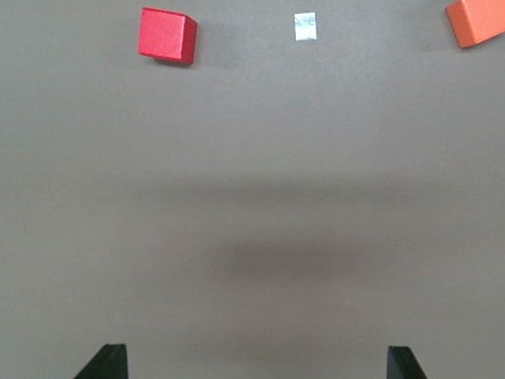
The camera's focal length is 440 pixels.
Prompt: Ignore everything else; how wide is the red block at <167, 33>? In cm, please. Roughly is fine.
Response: About 6 cm.

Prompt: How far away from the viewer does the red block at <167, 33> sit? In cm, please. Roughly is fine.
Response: About 48 cm.

